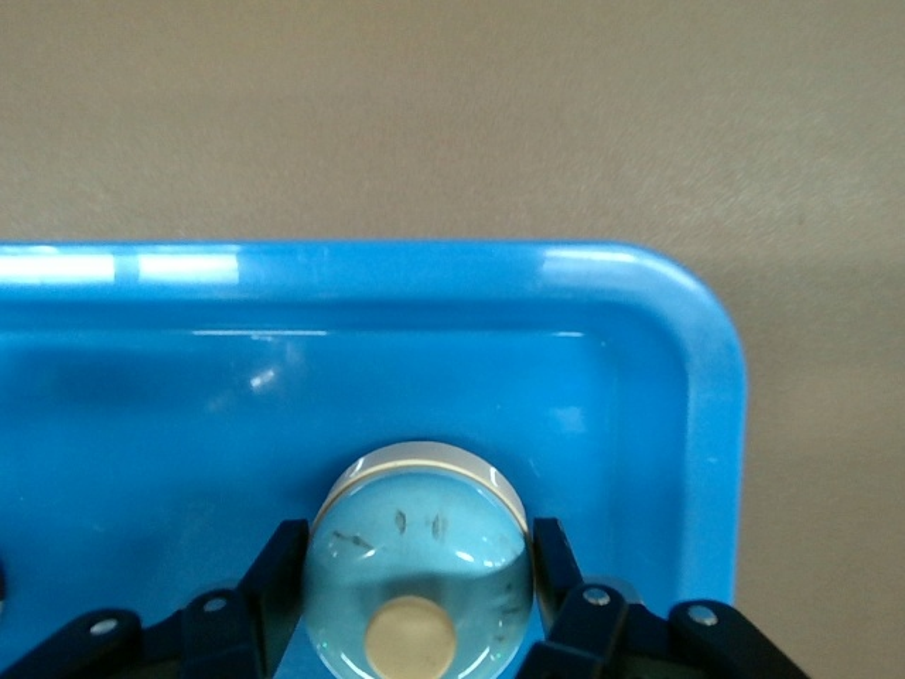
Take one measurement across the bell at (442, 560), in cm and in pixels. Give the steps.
Actual size: about 5.6 cm
Endpoints: (306, 560), (532, 560)
Size in the image = 532 - 306 = 226 px
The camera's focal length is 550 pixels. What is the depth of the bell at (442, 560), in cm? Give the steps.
Distance = focal length * actual size / size in the image = 550 * 5.6 / 226 = 13.6 cm
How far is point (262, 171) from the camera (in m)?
0.159
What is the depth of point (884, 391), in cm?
16.3
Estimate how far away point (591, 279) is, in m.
0.128
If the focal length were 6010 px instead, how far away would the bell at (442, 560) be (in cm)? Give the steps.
Distance = focal length * actual size / size in the image = 6010 * 5.6 / 226 = 148.9 cm
